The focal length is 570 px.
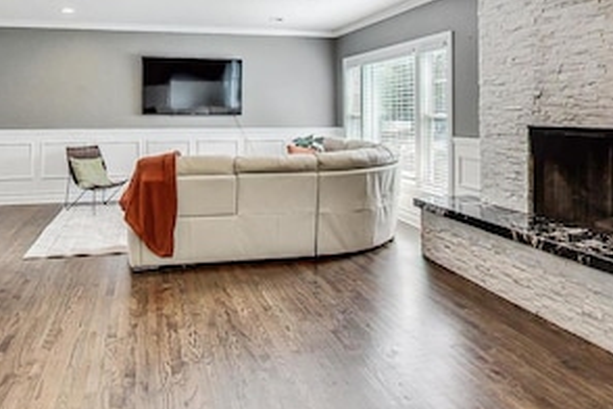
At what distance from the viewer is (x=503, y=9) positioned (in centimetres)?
475

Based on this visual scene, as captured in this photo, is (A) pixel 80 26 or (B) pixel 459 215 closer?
(B) pixel 459 215

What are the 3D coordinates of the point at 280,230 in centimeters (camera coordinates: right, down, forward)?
(-24, 21, 481)

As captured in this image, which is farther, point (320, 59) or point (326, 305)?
point (320, 59)

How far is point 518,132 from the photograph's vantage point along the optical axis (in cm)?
467

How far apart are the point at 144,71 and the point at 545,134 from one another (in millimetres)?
5597

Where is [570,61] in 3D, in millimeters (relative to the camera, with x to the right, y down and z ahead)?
(1827, -1012, 4091)

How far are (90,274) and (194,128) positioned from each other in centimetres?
420

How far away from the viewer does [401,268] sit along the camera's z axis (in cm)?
473

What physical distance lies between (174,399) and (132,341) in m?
0.74

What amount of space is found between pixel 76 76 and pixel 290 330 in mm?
5935

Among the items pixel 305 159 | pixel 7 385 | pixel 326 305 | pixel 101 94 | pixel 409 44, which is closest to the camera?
pixel 7 385

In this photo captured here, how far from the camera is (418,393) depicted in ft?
8.67

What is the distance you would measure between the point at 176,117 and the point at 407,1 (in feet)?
12.1

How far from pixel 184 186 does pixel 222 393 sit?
7.23 feet

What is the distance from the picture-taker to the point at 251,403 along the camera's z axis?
2.50m

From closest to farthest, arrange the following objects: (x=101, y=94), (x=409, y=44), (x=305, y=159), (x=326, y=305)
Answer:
(x=326, y=305) → (x=305, y=159) → (x=409, y=44) → (x=101, y=94)

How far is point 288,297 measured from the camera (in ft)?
13.0

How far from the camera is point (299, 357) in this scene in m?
2.98

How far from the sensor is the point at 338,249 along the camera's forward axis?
507 centimetres

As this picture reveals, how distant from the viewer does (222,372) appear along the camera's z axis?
2.79 meters

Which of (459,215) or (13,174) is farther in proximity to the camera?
(13,174)

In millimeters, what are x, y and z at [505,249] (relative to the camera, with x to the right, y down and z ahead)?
(1318, 291, 3961)
